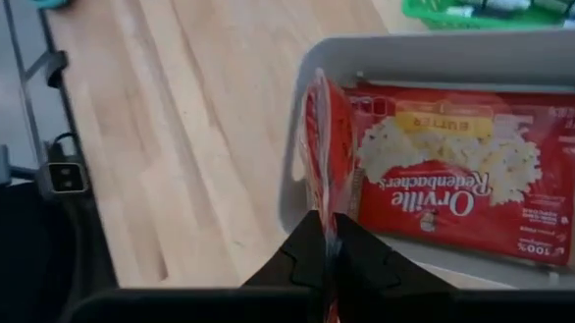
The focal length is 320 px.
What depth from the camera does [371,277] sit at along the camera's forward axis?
0.202ft

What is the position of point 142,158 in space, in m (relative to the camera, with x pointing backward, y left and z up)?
(-0.405, 0.184, 0.003)

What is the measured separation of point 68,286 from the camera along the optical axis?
45.0 cm

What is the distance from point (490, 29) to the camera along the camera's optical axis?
163 mm

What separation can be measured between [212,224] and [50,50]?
42.7 cm

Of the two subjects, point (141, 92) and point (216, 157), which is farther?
point (141, 92)

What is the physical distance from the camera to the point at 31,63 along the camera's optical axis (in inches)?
21.52

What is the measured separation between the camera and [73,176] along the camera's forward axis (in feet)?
1.409

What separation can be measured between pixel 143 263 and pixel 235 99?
0.237m

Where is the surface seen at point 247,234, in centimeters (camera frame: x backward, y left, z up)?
(-32.5, 4.1, -7.5)

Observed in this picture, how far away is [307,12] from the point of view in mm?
306

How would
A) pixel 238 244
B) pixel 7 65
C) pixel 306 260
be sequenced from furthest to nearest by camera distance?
pixel 7 65, pixel 238 244, pixel 306 260

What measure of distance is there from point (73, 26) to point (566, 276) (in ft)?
2.127

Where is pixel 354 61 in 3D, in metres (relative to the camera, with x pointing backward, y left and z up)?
(-0.222, -0.047, 0.070)

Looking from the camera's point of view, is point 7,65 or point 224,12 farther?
point 7,65

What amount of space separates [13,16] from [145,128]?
42.7 centimetres

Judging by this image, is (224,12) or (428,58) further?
(224,12)

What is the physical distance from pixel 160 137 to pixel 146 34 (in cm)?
13.9

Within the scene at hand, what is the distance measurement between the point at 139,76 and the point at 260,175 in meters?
0.227

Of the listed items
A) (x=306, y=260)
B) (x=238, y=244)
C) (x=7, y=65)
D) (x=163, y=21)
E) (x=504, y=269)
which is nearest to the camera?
(x=306, y=260)

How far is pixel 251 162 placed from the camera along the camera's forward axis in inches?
12.87

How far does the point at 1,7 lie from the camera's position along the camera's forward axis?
60.9 centimetres

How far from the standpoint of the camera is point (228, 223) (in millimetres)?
337
